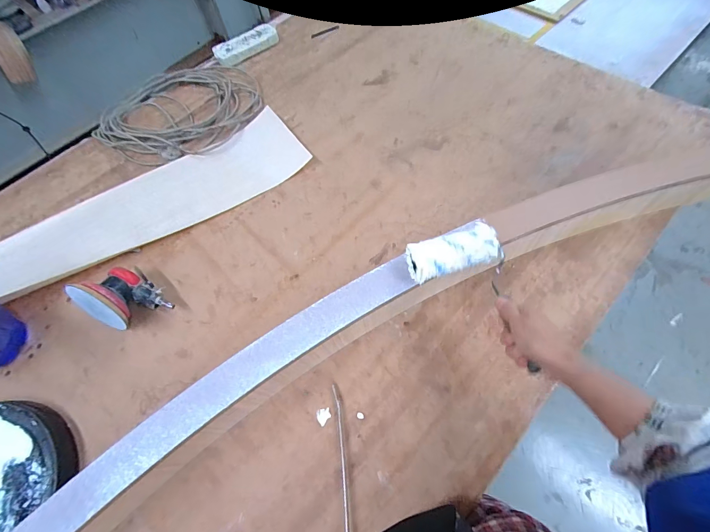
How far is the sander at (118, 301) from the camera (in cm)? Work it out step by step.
Edges: (64, 287), (174, 306)
True size: about 20.9 cm
Size in the image = sqrt((174 - 64)^2 + (306 - 287)^2) = 112 px
Focal length: about 330 px
Distance = focal length * true size / size in the image = 330 * 20.9 / 112 = 61.6 cm
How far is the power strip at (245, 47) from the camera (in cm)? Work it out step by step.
Edges: (216, 59), (277, 31)
True size: about 20.3 cm
Size in the image = sqrt((277 - 216)^2 + (59 - 31)^2) = 67 px
Distance = focal length * true size / size in the image = 330 * 20.3 / 67 = 100.0 cm
